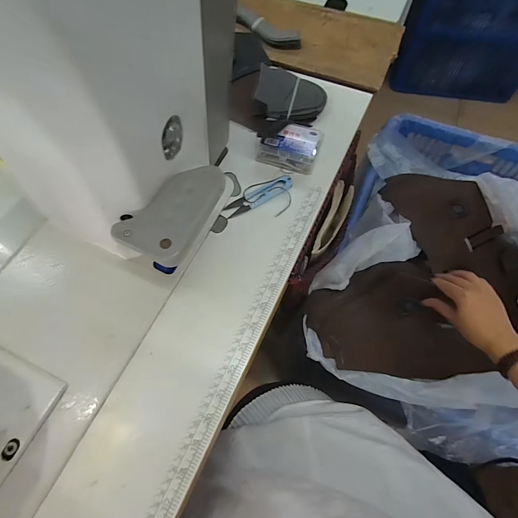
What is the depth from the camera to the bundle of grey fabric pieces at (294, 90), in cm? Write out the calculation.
Opposite edges: (255, 88), (325, 105)
Real size parallel to the image plane ≈ 10.9 cm
Size in pixels = √((325 - 255)² + (105 - 88)²) = 72 px
Focal length ≈ 320 px
Depth = focal length × real size / size in pixels = 320 × 10.9 / 72 = 48.4 cm
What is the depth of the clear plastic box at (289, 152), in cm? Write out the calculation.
Opposite edges: (260, 140), (316, 155)
Real size parallel to the image plane ≈ 8.1 cm
Size in pixels = √((316 - 260)² + (155 - 140)²) = 58 px
Depth = focal length × real size / size in pixels = 320 × 8.1 / 58 = 44.7 cm
